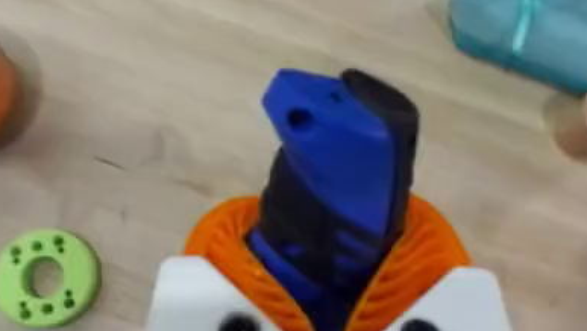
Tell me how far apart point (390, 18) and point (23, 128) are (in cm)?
39.2

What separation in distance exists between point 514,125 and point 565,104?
0.203ft

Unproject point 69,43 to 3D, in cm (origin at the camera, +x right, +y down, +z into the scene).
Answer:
(-22.9, -12.5, 58.2)

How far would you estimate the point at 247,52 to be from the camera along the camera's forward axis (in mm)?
586

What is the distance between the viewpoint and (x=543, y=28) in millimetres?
527

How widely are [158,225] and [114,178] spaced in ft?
0.211

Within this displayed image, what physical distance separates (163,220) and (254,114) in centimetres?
13.9

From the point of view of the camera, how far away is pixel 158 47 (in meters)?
0.584

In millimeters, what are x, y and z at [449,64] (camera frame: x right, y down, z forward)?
(166, -107, 589)

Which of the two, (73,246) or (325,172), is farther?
(73,246)

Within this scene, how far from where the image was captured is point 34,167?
0.548 meters

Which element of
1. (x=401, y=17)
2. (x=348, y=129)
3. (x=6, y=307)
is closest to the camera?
(x=348, y=129)

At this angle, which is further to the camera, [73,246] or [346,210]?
[73,246]

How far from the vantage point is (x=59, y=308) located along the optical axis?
19.49 inches

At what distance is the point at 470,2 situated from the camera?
0.542 m

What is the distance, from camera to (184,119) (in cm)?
56.5

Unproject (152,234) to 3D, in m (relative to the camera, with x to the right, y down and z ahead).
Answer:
(-0.135, 0.067, 0.535)

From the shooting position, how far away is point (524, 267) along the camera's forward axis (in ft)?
1.760

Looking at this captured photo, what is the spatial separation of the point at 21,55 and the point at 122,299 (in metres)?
0.270

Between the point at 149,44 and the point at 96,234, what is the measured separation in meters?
0.201

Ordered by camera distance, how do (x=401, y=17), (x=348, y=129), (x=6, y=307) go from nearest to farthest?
(x=348, y=129), (x=6, y=307), (x=401, y=17)

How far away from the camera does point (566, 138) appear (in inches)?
21.87
